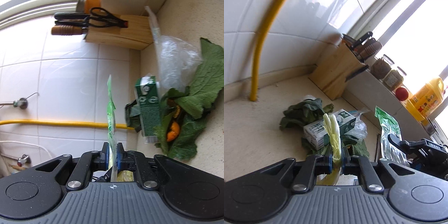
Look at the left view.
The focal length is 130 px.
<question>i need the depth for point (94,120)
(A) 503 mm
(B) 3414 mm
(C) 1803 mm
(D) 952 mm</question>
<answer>(A) 503 mm</answer>
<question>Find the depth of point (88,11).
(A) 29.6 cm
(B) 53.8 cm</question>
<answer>(A) 29.6 cm</answer>
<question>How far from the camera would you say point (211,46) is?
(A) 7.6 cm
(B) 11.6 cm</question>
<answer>(B) 11.6 cm</answer>
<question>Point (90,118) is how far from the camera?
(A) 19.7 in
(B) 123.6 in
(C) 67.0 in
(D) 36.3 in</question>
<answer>(A) 19.7 in</answer>
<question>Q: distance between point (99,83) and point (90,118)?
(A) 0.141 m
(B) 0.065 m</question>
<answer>(A) 0.141 m</answer>
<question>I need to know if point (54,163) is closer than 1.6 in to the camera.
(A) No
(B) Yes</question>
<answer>(A) No</answer>
